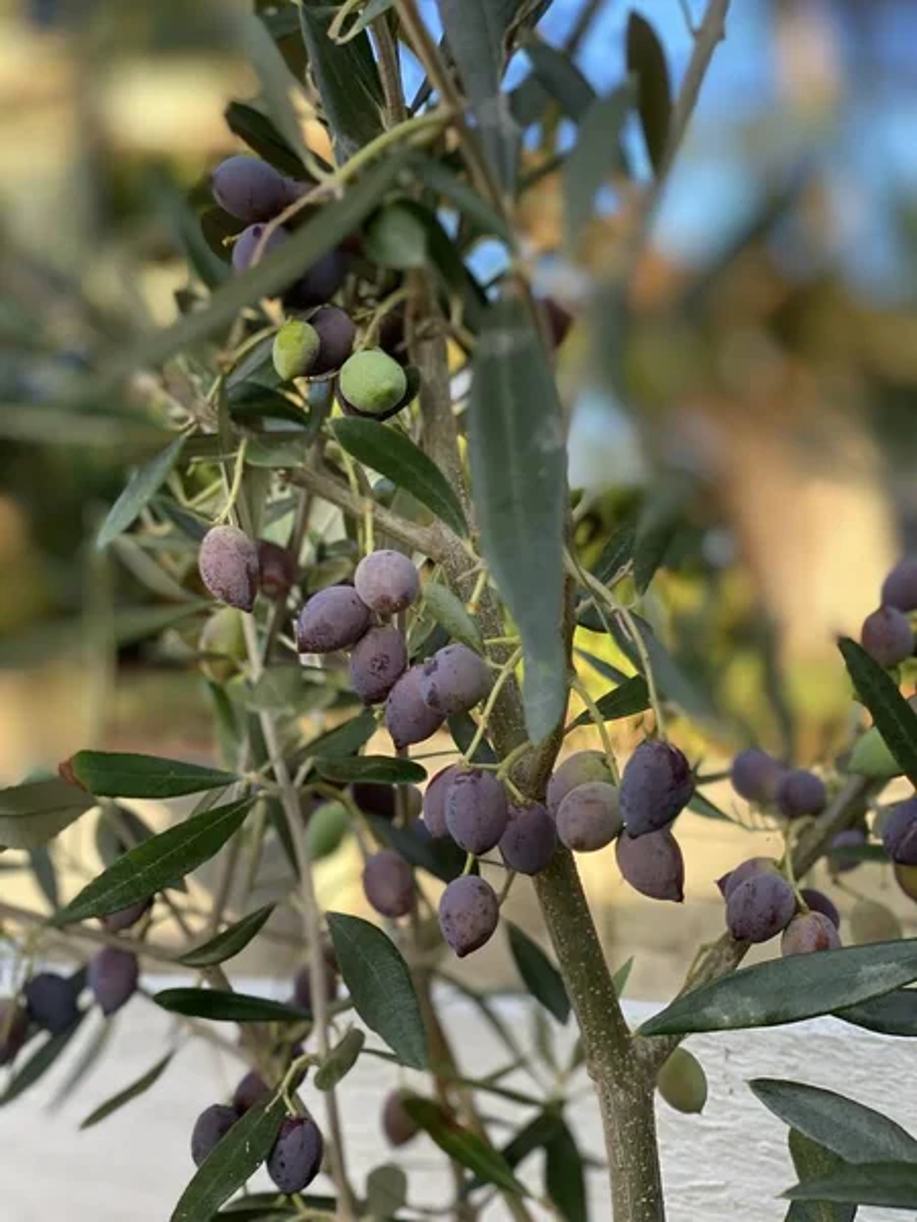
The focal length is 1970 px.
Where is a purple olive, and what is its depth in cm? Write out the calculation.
Pixel: (655, 787)
Endpoints: (638, 836), (669, 744)
Size in the image = √((669 − 638)² + (836 − 744)²) = 97 px
Physical size ≈ 1.9 cm
Distance from the camera = focal length × physical size / size in the image = 1970 × 1.9 / 97 = 38.6 cm
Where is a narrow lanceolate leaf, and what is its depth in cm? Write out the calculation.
Pixel: (522, 497)
Endpoints: (506, 298), (543, 738)
Size in the image = √((543 − 506)² + (738 − 298)²) = 442 px
Physical size ≈ 7.3 cm
Distance from the camera = focal length × physical size / size in the image = 1970 × 7.3 / 442 = 32.5 cm
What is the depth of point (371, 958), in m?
0.454
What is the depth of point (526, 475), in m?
0.326
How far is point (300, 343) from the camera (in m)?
0.402
